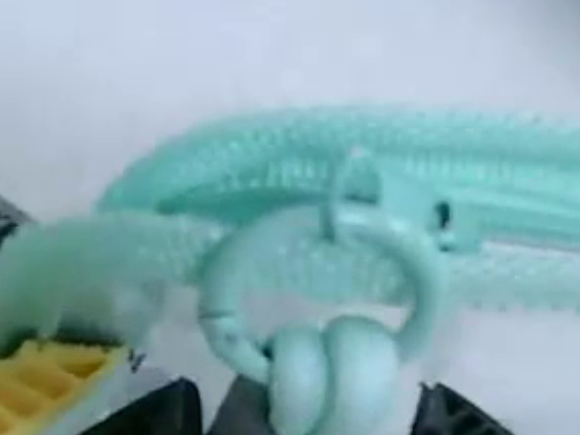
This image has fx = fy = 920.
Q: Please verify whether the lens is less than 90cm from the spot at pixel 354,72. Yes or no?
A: yes
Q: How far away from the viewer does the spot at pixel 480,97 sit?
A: Looks like 0.43m.
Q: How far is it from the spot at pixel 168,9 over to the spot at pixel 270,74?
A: It comes to 0.05m.
